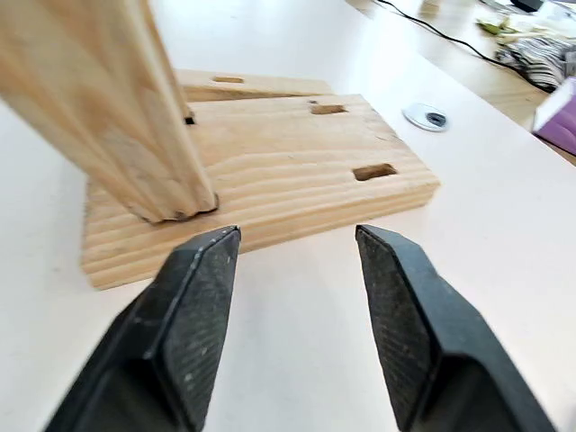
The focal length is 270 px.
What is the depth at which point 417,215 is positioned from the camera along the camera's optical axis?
22.9 cm

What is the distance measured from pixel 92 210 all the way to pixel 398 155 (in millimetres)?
217

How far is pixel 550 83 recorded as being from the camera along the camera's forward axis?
499mm

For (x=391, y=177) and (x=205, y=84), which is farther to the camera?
(x=205, y=84)

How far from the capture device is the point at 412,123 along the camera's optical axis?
33.0cm

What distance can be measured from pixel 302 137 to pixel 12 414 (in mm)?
227

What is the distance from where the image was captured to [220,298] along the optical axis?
0.268 ft

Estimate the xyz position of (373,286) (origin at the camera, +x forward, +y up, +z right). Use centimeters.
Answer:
(8.4, -2.0, 2.4)

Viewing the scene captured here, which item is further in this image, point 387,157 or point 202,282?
point 387,157

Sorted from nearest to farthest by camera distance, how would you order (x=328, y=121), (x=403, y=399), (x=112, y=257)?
(x=403, y=399), (x=112, y=257), (x=328, y=121)

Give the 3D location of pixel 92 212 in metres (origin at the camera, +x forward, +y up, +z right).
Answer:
(0.155, 0.005, -0.115)

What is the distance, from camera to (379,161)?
0.216m

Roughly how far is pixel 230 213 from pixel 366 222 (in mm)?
105

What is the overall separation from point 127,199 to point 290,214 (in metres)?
0.085

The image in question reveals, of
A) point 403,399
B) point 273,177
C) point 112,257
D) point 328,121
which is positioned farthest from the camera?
point 328,121

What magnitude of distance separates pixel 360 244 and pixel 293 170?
106mm

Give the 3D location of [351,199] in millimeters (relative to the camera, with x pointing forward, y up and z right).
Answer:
(184, 16, 38)

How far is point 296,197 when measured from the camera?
0.176m

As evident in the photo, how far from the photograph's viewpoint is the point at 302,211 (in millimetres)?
169

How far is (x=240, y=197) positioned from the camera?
0.556 feet

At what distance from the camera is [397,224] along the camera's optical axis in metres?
0.218

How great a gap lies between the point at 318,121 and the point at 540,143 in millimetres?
312
